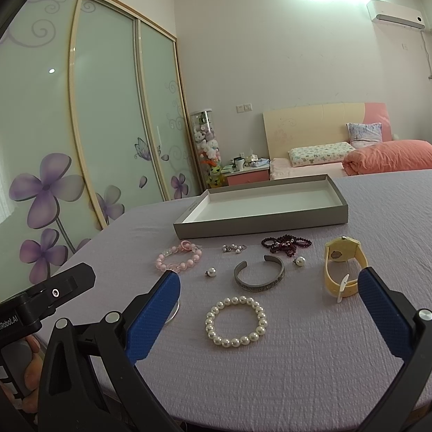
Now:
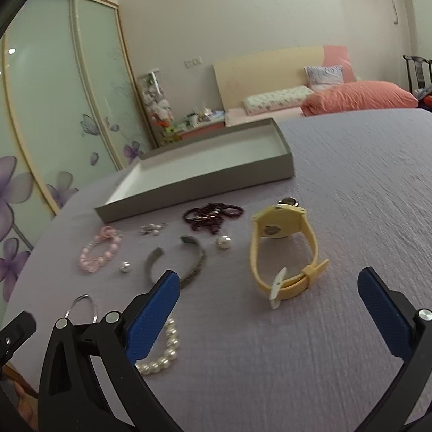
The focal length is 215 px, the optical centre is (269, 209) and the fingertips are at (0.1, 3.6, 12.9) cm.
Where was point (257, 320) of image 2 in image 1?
[327, 309]
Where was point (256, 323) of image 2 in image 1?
[326, 311]
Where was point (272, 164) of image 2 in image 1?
[331, 211]
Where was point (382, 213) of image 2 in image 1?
[409, 250]
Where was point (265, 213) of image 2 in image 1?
[334, 241]
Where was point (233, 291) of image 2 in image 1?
[308, 293]
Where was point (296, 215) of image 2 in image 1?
[354, 245]
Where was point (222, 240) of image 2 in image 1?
[299, 260]
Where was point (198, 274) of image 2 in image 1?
[280, 281]
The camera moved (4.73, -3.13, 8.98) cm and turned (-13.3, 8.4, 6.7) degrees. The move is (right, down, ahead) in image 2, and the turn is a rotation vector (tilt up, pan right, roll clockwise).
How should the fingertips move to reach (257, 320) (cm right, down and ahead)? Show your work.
Match in image 1: (327, 309)
Lens distortion: significant, but it mostly cancels in the depth
With the camera's turn undone = (327, 309) rotated by (13.3, -8.4, -6.7) degrees = (299, 247)
Disparity in y = 247 - 320 = -73 px
Pixels from centre = 247 - 209 = 38 px
Depth = (focal length * move down - pixels from centre * move ahead) / disparity = (215 * (-3.13) - 38 * 8.98) / (-73) = (-672.95 - 341.24) / (-73) = -1014.19 / (-73) = 13.9 cm
Right of the camera ≈ -0.8 cm
Down from the camera ≈ 8.0 cm
Offset = (right, down, depth) - fingertips = (-0.8, 8.0, 13.9) - (0.1, 3.6, 12.9) = (-0.9, 4.4, 1.0) cm
Would the fingertips close on that exact spot? no
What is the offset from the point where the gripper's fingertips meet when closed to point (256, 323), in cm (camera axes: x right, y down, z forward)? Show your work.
Match in image 1: (326, 311)
Lens distortion: significant, but it mostly cancels in the depth
With the camera's turn undone = (326, 311) rotated by (13.3, -8.4, -6.7) degrees = (298, 248)
Disparity in y = 248 - 323 = -75 px
Pixels from centre = 248 - 209 = 39 px
Depth = (focal length * move down - pixels from centre * move ahead) / disparity = (215 * (-3.13) - 39 * 8.98) / (-75) = (-672.95 - 350.22) / (-75) = -1023.17 / (-75) = 13.6 cm
Right of the camera ≈ -0.9 cm
Down from the camera ≈ 8.0 cm
Offset = (right, down, depth) - fingertips = (-0.9, 8.0, 13.6) - (0.1, 3.6, 12.9) = (-1.0, 4.4, 0.7) cm
Would the fingertips close on that exact spot? no
